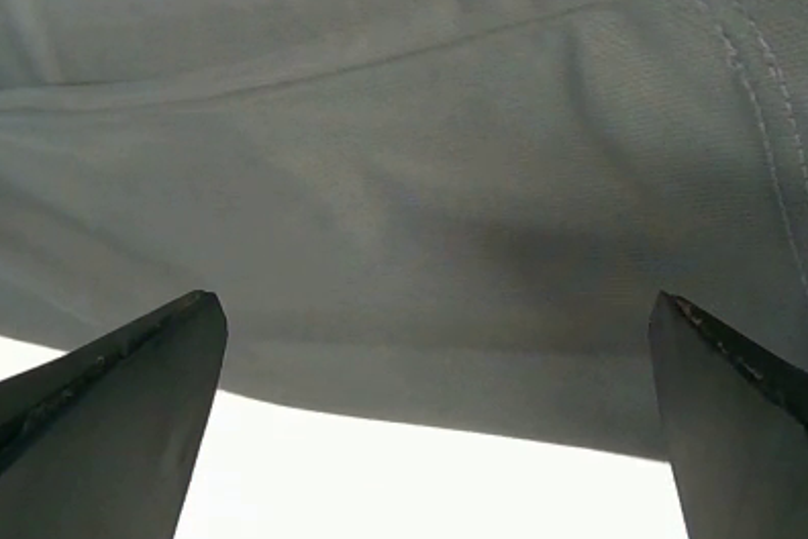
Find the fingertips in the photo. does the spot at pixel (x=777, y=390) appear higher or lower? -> Lower
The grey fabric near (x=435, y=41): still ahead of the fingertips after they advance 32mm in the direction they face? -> Yes
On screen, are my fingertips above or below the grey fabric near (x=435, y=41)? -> Below
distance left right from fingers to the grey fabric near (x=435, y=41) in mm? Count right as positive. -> -3
